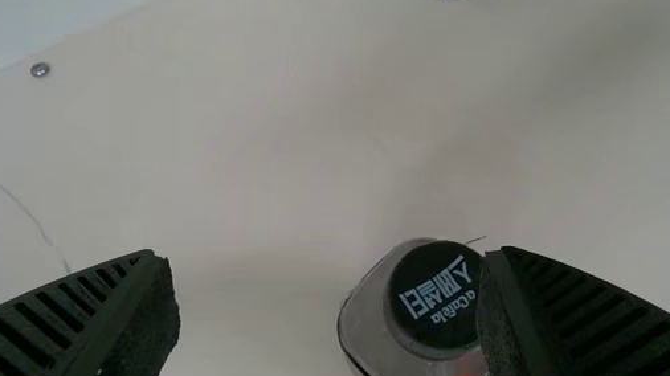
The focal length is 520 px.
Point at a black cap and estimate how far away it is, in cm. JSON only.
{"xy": [432, 297], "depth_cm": 17.4}
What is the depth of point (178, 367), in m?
0.323
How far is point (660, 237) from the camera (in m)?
0.359
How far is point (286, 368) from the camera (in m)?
0.324
